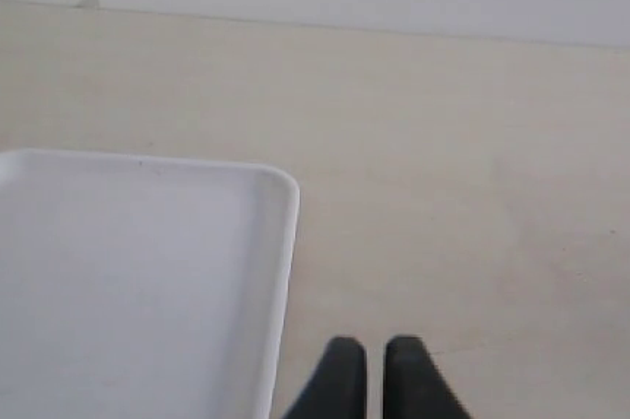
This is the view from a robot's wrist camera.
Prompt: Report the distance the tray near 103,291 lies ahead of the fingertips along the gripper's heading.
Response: 0.21 m

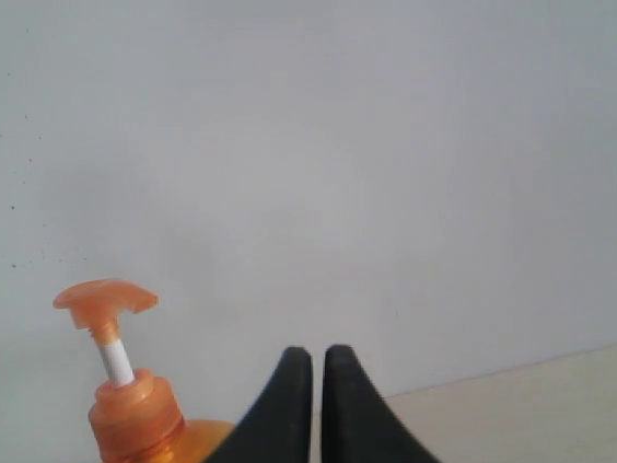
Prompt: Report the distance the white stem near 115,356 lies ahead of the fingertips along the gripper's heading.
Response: 0.09 m

